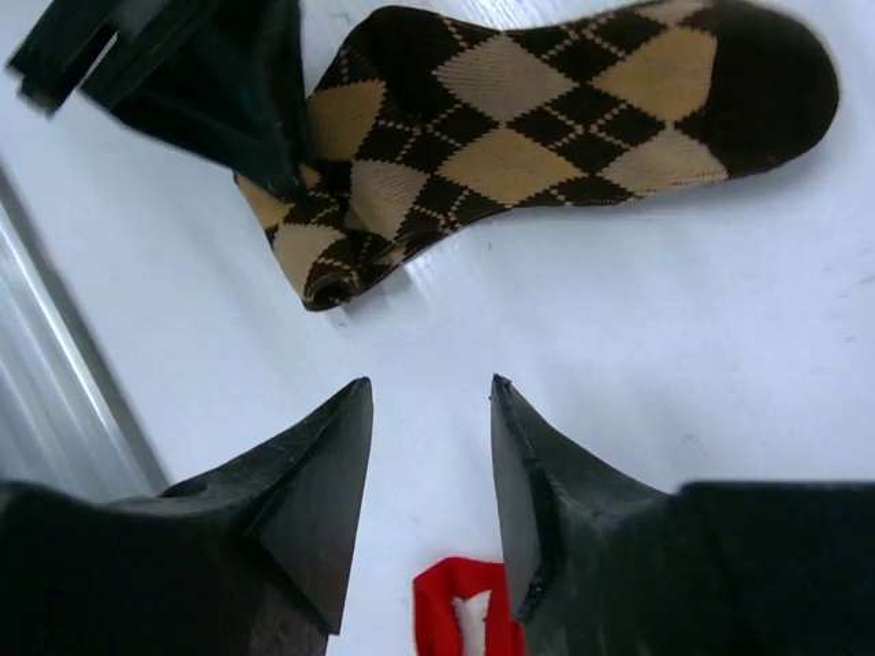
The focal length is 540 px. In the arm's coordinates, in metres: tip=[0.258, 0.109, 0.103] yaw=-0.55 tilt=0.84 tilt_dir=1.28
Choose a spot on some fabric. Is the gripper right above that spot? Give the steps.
Fabric: at (460, 597)
Going straight down, the gripper lands at: (499, 352)
Offset right in the image ≈ -0.017 m
Offset up in the image ≈ -0.116 m
Image right, in the arm's axes = (cos(yaw), sin(yaw)) = (cos(-0.55), sin(-0.55)) = (0.853, -0.523)
Image up, in the arm's axes = (-sin(yaw), cos(yaw)) = (0.523, 0.853)
Move = offset right × image right + offset up × image up = -0.017 × (0.853, -0.523) + (-0.116) × (0.523, 0.853) = (-0.075, -0.090) m
Target = tip + move = (0.258, 0.109) + (-0.075, -0.090) = (0.183, 0.019) m
Distance to move = √((-0.075)² + (-0.090)²) = 0.117 m
Lined up (within 0.02 m)? 0.117 ≥ 0.02, so no
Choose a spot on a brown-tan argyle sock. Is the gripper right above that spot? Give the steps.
Brown-tan argyle sock: at (447, 123)
Going straight down, the gripper lands at: (499, 352)
Offset right in the image ≈ -0.020 m
Offset up in the image ≈ 0.098 m
Image right, in the arm's axes = (cos(yaw), sin(yaw)) = (cos(-0.55), sin(-0.55)) = (0.853, -0.523)
Image up, in the arm's axes = (-sin(yaw), cos(yaw)) = (0.523, 0.853)
Move = offset right × image right + offset up × image up = -0.020 × (0.853, -0.523) + 0.098 × (0.523, 0.853) = (0.034, 0.094) m
Target = tip + move = (0.258, 0.109) + (0.034, 0.094) = (0.292, 0.203) m
Distance to move = √(0.034² + 0.094²) = 0.100 m
Lined up (within 0.02 m)? 0.100 ≥ 0.02, so no
